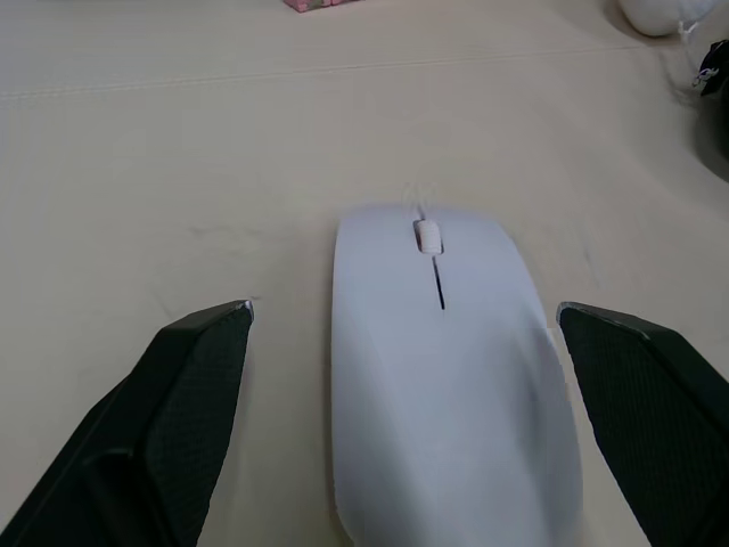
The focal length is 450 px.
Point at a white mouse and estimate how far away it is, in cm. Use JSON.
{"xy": [457, 455], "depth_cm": 8.7}
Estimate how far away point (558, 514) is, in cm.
8.7
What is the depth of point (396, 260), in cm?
12.8
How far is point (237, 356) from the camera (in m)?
0.090
